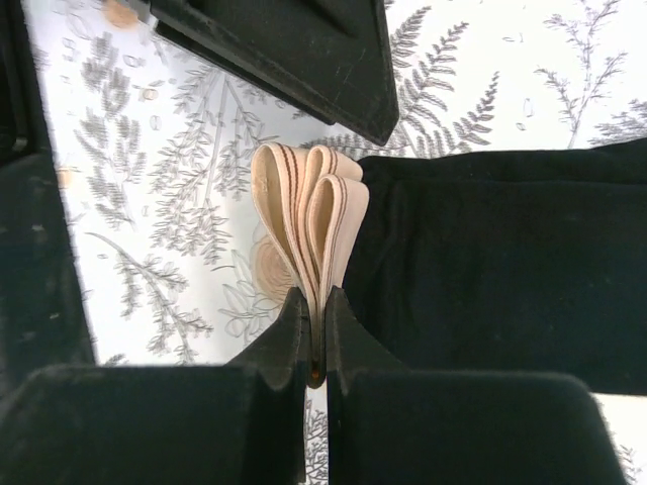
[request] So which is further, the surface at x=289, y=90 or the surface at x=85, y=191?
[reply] surface at x=85, y=191
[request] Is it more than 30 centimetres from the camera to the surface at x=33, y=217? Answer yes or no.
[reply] No
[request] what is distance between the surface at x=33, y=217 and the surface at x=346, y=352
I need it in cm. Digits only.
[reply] 21.5
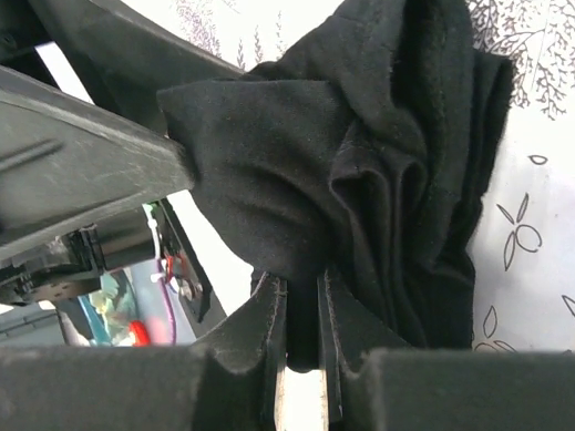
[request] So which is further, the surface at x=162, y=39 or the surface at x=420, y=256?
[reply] surface at x=162, y=39
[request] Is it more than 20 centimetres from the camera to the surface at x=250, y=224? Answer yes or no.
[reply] No
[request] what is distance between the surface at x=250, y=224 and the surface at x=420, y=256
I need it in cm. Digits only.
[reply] 4.7
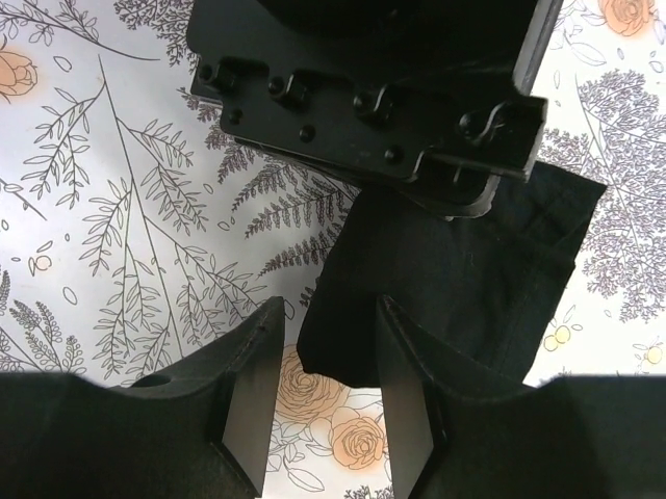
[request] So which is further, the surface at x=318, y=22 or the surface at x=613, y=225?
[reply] surface at x=613, y=225
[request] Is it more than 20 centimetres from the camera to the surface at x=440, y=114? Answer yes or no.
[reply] No
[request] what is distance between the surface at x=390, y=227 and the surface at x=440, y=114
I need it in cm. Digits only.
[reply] 7.7
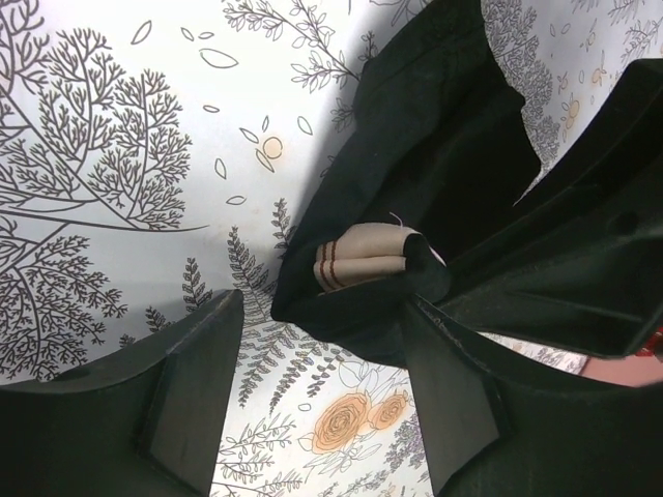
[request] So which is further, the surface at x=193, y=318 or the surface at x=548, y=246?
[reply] surface at x=548, y=246
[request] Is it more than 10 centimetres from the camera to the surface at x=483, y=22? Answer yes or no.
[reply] Yes
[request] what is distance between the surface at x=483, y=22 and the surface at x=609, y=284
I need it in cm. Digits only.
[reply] 11.0
